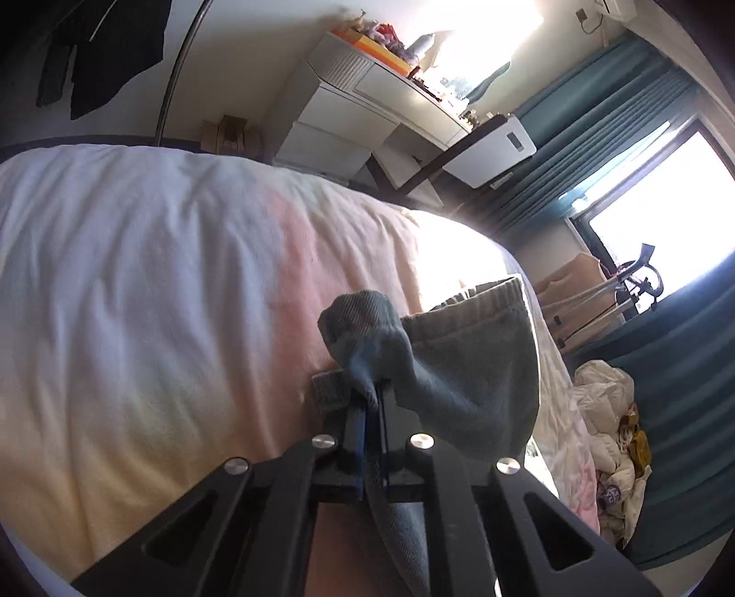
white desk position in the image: x=368, y=101
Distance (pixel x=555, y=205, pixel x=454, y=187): 58.5 centimeters
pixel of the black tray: Can't see any black tray
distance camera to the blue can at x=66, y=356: Can't see any blue can
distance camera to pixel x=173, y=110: 70.3 centimeters
